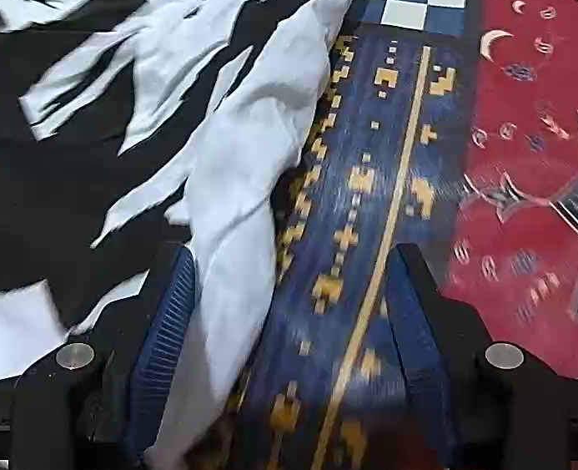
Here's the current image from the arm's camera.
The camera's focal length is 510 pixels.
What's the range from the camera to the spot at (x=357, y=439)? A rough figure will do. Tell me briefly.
I'd estimate 12 centimetres.

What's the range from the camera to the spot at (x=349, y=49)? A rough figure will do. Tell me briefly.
I'd estimate 17 centimetres.

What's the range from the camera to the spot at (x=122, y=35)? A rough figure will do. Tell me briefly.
I'd estimate 15 centimetres.

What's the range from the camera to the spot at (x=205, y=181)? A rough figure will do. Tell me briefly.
I'd estimate 14 centimetres.

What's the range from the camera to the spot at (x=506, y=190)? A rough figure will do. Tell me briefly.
I'd estimate 14 centimetres.

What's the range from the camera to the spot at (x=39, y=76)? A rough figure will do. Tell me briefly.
I'd estimate 16 centimetres.

